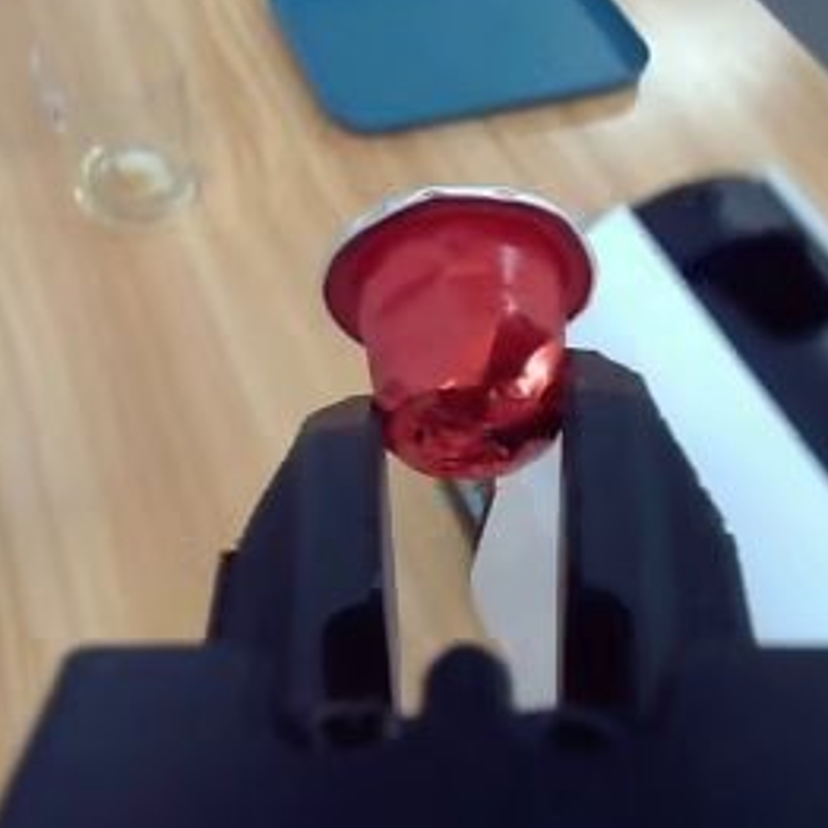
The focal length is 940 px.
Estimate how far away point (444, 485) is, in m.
0.46
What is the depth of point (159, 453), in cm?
45.4
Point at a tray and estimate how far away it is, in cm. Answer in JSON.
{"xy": [466, 30], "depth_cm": 67.3}
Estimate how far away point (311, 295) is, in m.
0.52
